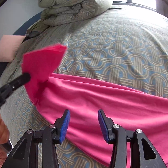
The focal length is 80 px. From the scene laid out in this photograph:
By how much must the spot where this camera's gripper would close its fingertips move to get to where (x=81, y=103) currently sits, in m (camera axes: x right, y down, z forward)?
(-0.008, 0.000, 0.055)

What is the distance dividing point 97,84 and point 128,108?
0.093 metres

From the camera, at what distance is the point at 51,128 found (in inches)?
2.78

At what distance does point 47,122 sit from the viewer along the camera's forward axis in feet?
0.655

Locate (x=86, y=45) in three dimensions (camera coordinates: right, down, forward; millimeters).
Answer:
(10, -149, 286)

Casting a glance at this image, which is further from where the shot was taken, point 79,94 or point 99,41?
point 99,41

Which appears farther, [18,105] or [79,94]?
[18,105]

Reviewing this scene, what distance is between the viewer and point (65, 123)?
8.7 centimetres

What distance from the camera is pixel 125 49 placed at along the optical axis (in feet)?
0.701

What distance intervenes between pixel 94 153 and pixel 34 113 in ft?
0.780

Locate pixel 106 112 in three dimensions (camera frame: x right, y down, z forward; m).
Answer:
(0.046, 0.058, 0.151)

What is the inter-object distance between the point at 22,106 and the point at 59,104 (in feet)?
0.825

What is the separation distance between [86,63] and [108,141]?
8.50 inches

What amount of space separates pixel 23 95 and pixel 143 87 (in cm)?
47.8

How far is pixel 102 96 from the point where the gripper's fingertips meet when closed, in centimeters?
6.4

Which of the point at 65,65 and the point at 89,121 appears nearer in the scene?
the point at 89,121

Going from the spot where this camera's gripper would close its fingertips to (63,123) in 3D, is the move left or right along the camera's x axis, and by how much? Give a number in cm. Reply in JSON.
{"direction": "left", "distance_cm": 2.6}

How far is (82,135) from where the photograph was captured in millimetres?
143

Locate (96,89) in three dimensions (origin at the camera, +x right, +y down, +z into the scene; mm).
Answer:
(30, 12, 185)

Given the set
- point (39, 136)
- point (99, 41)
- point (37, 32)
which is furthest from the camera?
point (37, 32)

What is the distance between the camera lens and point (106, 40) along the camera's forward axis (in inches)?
10.24

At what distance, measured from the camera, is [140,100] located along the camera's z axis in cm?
13.5

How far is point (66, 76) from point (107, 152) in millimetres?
224

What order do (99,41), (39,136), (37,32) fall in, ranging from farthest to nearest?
(37,32) > (99,41) > (39,136)

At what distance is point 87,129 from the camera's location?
0.482ft

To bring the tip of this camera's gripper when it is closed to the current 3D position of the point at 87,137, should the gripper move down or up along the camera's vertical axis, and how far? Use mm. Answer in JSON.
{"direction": "down", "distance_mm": 63}

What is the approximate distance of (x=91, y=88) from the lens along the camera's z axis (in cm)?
19.0
